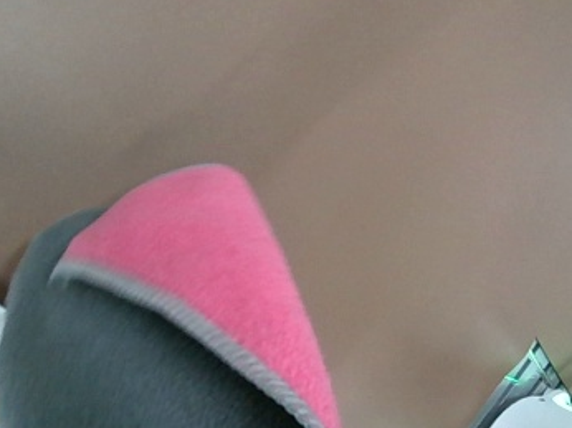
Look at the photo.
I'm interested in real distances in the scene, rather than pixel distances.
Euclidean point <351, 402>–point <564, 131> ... 36 cm
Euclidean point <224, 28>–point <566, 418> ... 52 cm
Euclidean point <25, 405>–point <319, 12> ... 37 cm
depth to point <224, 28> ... 45 cm
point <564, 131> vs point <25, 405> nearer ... point <25, 405>
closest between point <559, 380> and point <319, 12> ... point <319, 12>
